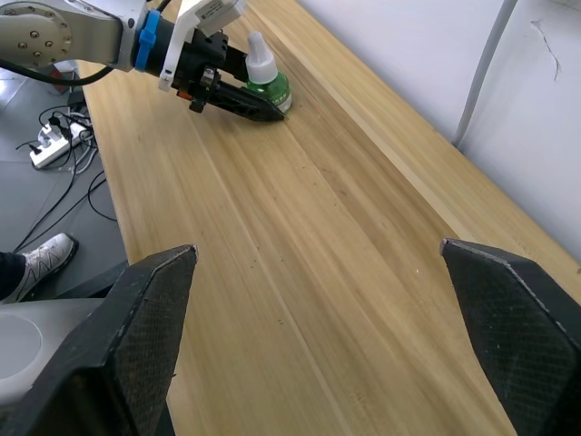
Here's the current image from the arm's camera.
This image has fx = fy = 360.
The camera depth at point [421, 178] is 290 mm.
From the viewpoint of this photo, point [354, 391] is 216 mm away.
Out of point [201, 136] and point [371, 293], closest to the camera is point [371, 293].
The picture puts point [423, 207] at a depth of 276 mm.
